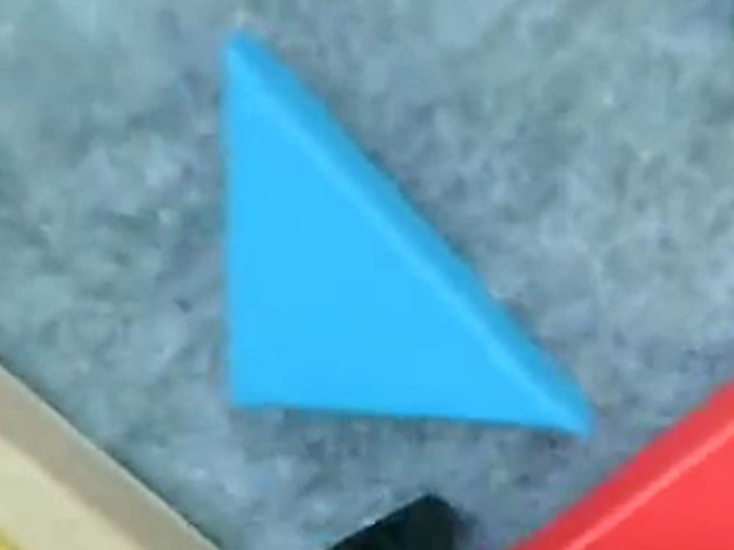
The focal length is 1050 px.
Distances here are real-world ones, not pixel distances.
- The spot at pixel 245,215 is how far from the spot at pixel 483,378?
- Looks like 2.5 cm.
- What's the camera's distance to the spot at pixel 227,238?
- About 10.3 cm from the camera.
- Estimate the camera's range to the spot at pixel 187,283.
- Around 10.6 cm.
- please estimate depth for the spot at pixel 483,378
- Estimated at 9.5 cm.
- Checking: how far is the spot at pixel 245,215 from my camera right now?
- Roughly 9.3 cm.
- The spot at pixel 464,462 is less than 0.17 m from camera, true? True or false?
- True
